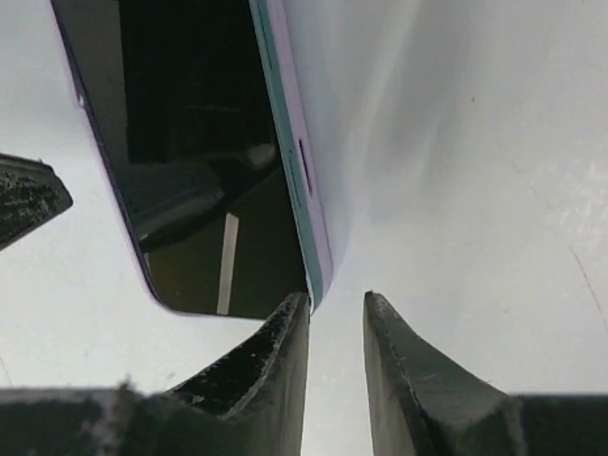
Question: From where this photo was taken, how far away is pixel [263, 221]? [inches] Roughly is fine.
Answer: 7 in

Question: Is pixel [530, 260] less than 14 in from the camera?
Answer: yes

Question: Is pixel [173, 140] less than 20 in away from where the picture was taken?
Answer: yes

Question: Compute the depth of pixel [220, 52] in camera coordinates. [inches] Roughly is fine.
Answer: 6 in

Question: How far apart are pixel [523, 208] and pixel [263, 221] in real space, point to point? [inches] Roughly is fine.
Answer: 3 in

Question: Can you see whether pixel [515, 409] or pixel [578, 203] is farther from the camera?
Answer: pixel [578, 203]

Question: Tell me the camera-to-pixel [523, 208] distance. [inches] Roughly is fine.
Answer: 6 in

